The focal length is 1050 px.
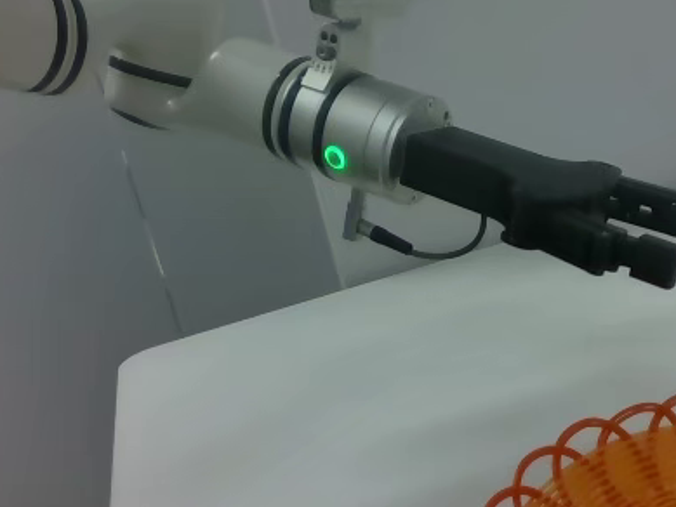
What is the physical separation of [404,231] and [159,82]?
0.412m

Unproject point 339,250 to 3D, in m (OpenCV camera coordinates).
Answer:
(0.002, -0.002, 0.939)

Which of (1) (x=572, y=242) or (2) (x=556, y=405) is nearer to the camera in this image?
(1) (x=572, y=242)

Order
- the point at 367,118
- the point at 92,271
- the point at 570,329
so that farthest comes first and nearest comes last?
the point at 92,271 → the point at 570,329 → the point at 367,118

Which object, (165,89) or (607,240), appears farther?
(165,89)

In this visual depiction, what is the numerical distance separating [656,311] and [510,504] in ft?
0.782

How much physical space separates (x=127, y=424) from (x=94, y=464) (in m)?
0.672

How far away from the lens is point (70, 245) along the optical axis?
130.5 centimetres

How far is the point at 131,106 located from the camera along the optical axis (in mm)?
573

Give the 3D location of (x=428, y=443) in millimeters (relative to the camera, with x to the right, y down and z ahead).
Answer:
(53, 111, 612)

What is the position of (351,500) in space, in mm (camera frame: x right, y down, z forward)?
(8, 135, 574)

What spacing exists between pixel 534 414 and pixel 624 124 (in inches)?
15.87

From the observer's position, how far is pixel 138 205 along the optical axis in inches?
51.20

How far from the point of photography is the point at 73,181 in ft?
4.206

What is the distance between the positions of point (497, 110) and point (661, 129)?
154 mm

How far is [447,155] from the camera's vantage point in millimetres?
480

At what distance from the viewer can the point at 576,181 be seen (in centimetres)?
45.7

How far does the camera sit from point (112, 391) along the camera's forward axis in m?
1.369

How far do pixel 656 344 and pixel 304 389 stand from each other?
24.1 centimetres

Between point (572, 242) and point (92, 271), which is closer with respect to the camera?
point (572, 242)

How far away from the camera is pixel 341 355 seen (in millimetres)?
780

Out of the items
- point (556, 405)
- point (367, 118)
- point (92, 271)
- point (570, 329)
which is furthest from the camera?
point (92, 271)

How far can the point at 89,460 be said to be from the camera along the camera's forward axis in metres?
1.394
